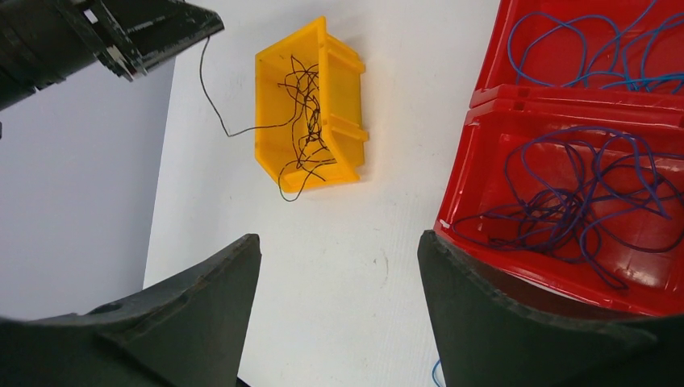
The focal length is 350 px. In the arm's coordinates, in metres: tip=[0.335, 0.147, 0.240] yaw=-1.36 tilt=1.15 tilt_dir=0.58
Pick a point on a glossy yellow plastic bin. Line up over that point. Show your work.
Glossy yellow plastic bin: at (310, 46)
Going straight down, the gripper lands at: (489, 241)
Offset right in the image ≈ -0.182 m
Offset up in the image ≈ 0.236 m
Image right, in the arm's axes = (cos(yaw), sin(yaw)) = (cos(-1.36), sin(-1.36)) = (0.209, -0.978)
Image up, in the arm's axes = (-sin(yaw), cos(yaw)) = (0.978, 0.209)
Move = offset right × image right + offset up × image up = -0.182 × (0.209, -0.978) + 0.236 × (0.978, 0.209) = (0.193, 0.227) m
Goal = tip + move = (0.335, 0.147) + (0.193, 0.227) = (0.528, 0.374) m
Distance to move = √(0.193² + 0.227²) = 0.298 m
Lined up before moving (within 0.02 m)? 0.298 ≥ 0.02, so no
